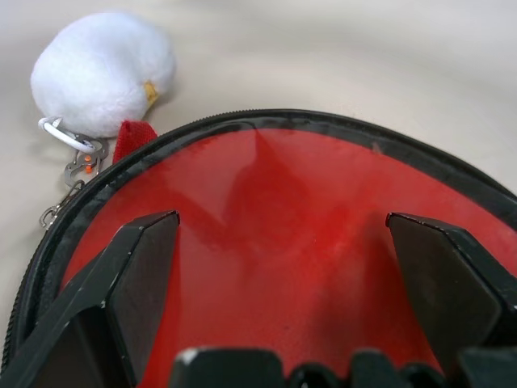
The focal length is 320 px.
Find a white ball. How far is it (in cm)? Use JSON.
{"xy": [95, 77], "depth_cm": 15.0}
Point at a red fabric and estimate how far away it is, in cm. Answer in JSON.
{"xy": [135, 133], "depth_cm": 13.9}
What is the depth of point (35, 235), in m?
0.12
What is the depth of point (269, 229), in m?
0.11
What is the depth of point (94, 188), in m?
0.11
